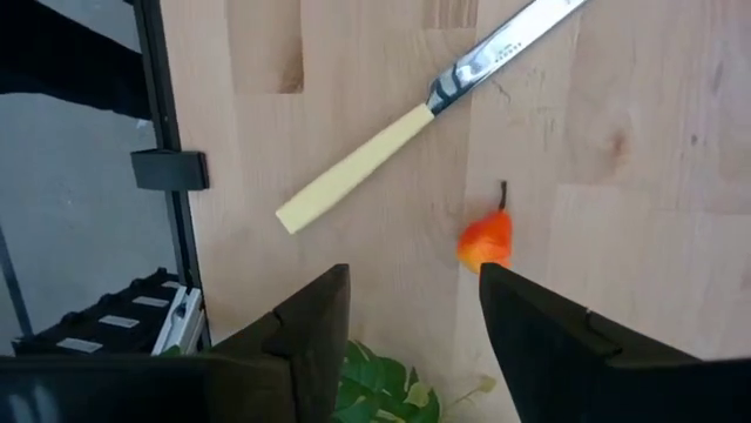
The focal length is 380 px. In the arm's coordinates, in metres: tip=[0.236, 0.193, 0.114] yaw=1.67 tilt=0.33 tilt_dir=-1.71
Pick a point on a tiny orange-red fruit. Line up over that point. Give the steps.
Tiny orange-red fruit: at (485, 241)
Spot straight below the gripper: (459, 193)
Offset right in the picture ≈ 0.016 m
Offset up in the picture ≈ -0.019 m
Picture right, in the arm's axes = (cos(yaw), sin(yaw)) = (cos(1.67), sin(1.67)) = (-0.099, 0.995)
Picture up, in the arm's axes = (-sin(yaw), cos(yaw)) = (-0.995, -0.099)
Move = offset right × picture right + offset up × picture up = 0.016 × (-0.099, 0.995) + (-0.019) × (-0.995, -0.099) = (0.017, 0.018) m
New position = tip + move = (0.236, 0.193) + (0.017, 0.018) = (0.253, 0.211) m
Distance to move = √(0.017² + 0.018²) = 0.025 m
Lined up already (within 0.02 m)? 0.025 ≥ 0.02, so no
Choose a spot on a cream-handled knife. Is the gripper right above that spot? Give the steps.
Cream-handled knife: at (412, 123)
Spot straight below the gripper: (459, 193)
Offset right in the picture ≈ -0.026 m
Offset up in the picture ≈ 0.039 m
Picture right, in the arm's axes = (cos(yaw), sin(yaw)) = (cos(1.67), sin(1.67)) = (-0.099, 0.995)
Picture up, in the arm's axes = (-sin(yaw), cos(yaw)) = (-0.995, -0.099)
Move = offset right × picture right + offset up × picture up = -0.026 × (-0.099, 0.995) + 0.039 × (-0.995, -0.099) = (-0.036, -0.030) m
New position = tip + move = (0.236, 0.193) + (-0.036, -0.030) = (0.200, 0.163) m
Distance to move = √((-0.036)² + (-0.030)²) = 0.047 m
Lined up (within 0.02 m)? 0.047 ≥ 0.02, so no
